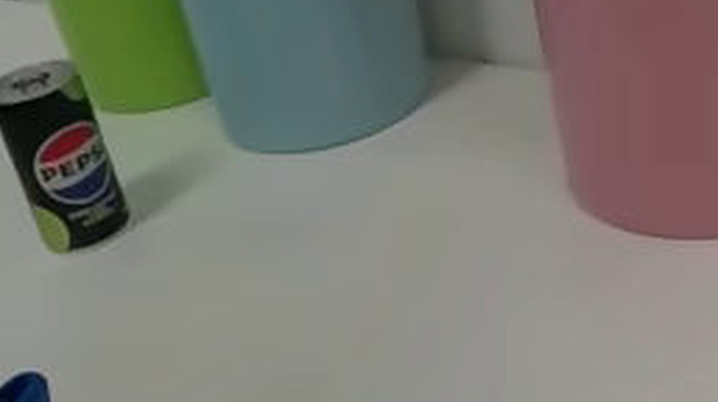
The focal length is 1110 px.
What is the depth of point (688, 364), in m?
0.44
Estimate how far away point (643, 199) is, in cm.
51.9
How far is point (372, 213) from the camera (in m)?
0.61
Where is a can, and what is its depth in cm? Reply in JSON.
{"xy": [68, 177], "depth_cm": 60.7}
